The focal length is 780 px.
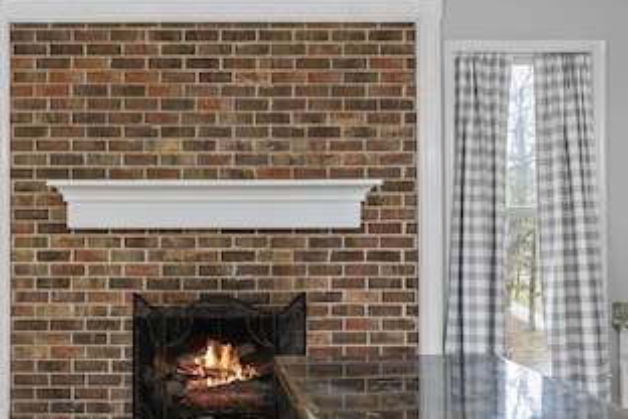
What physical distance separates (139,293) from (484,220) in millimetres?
1901

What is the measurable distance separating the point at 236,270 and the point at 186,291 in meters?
0.29

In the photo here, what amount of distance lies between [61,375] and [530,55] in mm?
3101

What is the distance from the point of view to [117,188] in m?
4.00

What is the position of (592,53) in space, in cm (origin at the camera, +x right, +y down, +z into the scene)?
(150, -85, 455)

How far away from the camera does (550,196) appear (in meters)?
4.46

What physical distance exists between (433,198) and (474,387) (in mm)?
2130

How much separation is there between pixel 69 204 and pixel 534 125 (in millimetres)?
2576

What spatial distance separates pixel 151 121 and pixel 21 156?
732 mm

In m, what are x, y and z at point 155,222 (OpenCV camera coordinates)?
(-0.84, 0.07, 4.08)

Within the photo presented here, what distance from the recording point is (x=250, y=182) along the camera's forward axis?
4.09 metres

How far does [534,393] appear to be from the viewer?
2.24 meters

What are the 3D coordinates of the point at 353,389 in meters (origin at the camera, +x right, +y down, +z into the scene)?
(0.11, 0.51, 2.25)

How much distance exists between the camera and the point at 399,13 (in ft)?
14.3

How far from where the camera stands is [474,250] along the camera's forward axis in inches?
173

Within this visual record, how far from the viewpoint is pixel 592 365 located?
4.39 meters

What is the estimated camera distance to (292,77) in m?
4.29

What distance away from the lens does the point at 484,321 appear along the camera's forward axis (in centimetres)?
439
